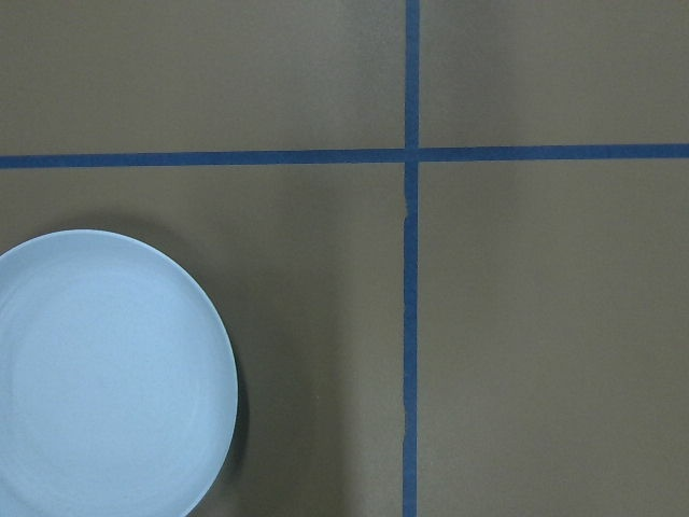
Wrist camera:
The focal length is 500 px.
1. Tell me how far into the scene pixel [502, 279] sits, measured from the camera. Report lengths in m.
Approximately 0.355 m.
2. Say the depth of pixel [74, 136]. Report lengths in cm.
About 38.5 cm from the camera.
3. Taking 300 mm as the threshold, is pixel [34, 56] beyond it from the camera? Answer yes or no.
Yes.
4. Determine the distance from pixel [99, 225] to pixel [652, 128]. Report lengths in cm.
It comes to 41.2 cm.
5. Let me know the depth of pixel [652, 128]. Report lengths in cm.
About 34.7 cm.
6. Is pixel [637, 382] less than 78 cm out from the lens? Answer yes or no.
Yes.
